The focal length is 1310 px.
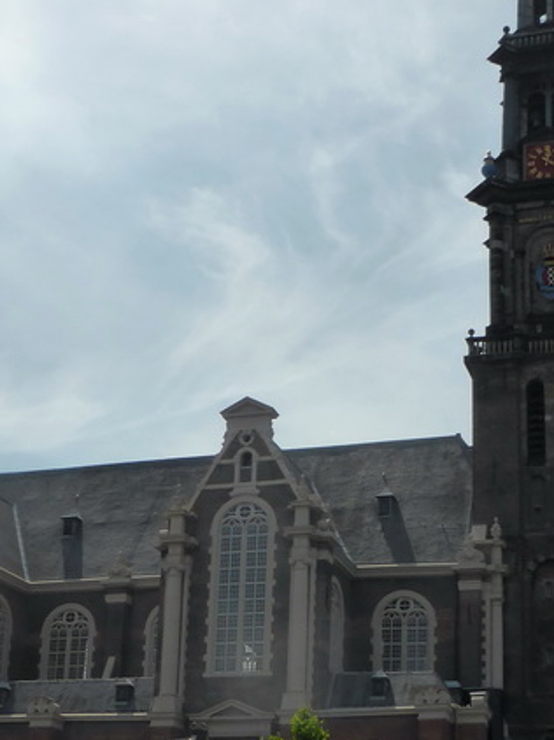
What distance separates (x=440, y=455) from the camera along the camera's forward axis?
68655mm

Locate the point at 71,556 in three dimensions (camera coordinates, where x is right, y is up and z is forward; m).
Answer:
(-11.10, -10.07, 70.00)

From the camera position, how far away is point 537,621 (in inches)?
2401

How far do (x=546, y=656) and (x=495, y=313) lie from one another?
1850 centimetres

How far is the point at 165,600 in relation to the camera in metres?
59.2

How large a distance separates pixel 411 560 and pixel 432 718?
11.4m

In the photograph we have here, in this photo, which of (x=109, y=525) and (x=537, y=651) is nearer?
(x=537, y=651)

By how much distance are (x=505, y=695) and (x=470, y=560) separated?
6.46 m

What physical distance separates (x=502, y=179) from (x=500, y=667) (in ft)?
88.5

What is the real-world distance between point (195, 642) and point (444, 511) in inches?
595

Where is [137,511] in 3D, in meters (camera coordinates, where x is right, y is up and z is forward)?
(-7.65, -7.78, 71.62)

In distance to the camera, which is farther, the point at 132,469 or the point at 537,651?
the point at 132,469

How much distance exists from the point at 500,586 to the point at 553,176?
76.4ft

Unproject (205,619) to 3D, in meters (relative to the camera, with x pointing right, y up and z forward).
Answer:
(-3.22, -11.33, 58.60)

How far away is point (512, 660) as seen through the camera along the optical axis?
197 ft

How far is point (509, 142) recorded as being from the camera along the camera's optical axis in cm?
7332

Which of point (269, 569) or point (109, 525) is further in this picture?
point (109, 525)

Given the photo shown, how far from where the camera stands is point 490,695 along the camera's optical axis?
57943 mm

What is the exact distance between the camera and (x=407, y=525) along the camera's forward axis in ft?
215

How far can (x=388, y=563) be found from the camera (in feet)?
207

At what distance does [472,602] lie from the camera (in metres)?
60.3
